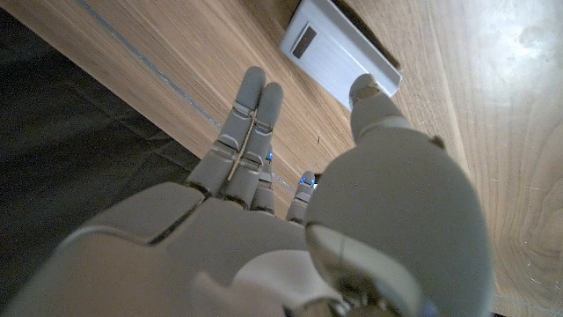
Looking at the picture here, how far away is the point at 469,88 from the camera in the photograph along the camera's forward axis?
0.589 feet

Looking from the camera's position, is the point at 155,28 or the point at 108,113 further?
the point at 108,113

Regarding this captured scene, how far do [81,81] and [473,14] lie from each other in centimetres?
70.3

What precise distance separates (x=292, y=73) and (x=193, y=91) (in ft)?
0.679

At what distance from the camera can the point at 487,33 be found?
0.479ft

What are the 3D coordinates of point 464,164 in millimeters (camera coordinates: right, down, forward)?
(229, -2, 248)

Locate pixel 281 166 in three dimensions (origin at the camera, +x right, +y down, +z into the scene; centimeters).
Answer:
(-0.8, 0.3, 45.6)

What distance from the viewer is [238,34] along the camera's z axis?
0.228 meters

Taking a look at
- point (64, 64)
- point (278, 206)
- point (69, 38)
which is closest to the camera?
point (69, 38)

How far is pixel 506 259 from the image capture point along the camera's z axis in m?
0.391

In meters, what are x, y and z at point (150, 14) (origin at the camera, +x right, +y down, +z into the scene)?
(-0.175, -0.182, 0.255)

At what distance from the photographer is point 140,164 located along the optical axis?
0.525 meters

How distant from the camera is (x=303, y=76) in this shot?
237 mm

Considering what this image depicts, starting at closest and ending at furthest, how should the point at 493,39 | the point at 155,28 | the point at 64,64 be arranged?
the point at 493,39, the point at 155,28, the point at 64,64

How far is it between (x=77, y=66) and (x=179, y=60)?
0.363 meters

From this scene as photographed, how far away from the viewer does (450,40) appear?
0.158m

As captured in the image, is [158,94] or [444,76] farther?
[158,94]

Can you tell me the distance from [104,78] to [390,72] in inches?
23.40

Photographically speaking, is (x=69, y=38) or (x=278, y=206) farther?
(x=278, y=206)

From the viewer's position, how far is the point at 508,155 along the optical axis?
0.707 feet

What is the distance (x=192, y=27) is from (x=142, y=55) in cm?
15.0

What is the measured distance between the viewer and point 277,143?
381 millimetres

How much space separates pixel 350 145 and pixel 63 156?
23.85 inches
